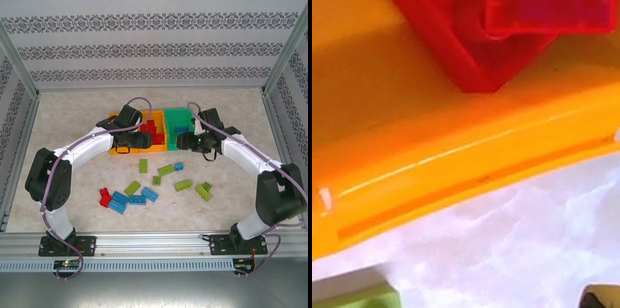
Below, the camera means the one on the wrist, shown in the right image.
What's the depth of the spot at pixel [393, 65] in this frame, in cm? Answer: Somewhere near 19.1 cm.
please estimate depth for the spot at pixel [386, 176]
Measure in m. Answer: Estimated at 0.150 m.
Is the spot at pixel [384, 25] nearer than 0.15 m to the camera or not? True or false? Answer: False.
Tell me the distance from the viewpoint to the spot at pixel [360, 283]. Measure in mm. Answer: Maybe 195 mm.
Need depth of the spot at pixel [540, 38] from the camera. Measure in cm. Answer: The spot at pixel [540, 38] sits about 18.1 cm away.
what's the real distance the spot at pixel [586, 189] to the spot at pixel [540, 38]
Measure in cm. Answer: The distance is about 6.6 cm.
